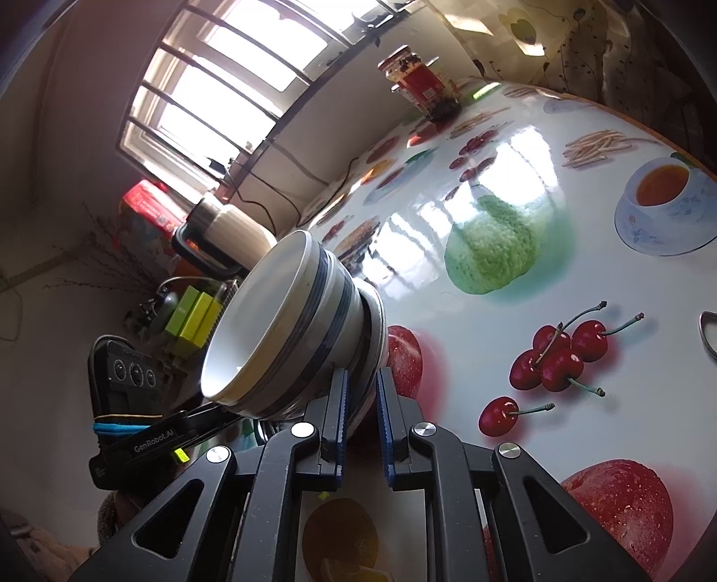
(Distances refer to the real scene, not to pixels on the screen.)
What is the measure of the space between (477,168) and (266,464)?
0.26m

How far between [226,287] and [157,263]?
31.0cm

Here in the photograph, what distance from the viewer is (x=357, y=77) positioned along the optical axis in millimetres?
483

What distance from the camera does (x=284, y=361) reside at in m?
0.11

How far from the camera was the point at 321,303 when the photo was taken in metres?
0.12

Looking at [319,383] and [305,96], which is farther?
[305,96]

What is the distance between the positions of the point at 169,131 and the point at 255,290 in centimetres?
97.4

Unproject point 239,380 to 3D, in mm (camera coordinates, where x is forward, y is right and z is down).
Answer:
(105, -50, 32)

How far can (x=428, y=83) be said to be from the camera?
0.986 ft

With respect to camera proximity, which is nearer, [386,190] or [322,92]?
[386,190]

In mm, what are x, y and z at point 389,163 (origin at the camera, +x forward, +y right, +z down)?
(405, 51, -229)

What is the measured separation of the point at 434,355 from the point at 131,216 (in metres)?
0.96

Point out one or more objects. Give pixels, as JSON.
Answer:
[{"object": "window", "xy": [215, 85]}]

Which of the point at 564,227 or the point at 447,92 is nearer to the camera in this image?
the point at 564,227

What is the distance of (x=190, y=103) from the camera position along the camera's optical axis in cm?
54.1

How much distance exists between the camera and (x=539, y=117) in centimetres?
17.2

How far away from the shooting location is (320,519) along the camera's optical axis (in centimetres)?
13.2

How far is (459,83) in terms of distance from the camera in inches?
16.53
